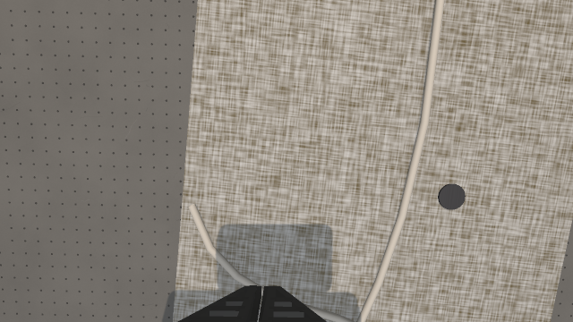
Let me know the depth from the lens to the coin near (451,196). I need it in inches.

9.7 in.

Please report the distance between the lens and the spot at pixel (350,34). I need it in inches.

9.3 in.

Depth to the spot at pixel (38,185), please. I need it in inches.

9.8 in.

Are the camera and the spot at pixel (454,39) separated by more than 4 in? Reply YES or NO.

YES.

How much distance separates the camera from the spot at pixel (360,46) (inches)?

9.3 in.

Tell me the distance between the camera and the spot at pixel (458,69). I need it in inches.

9.4 in.

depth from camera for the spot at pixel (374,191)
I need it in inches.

9.8 in.

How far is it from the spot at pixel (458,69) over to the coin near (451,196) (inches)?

3.7 in.

